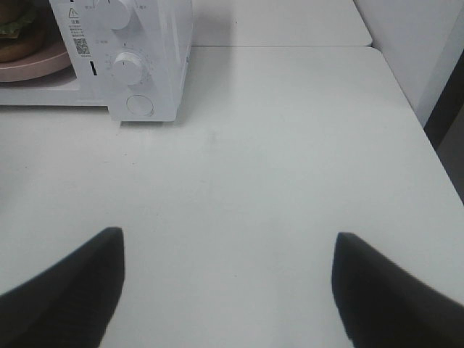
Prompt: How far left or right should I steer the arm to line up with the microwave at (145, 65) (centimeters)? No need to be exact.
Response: left 10

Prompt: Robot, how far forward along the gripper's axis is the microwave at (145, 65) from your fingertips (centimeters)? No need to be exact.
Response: 36

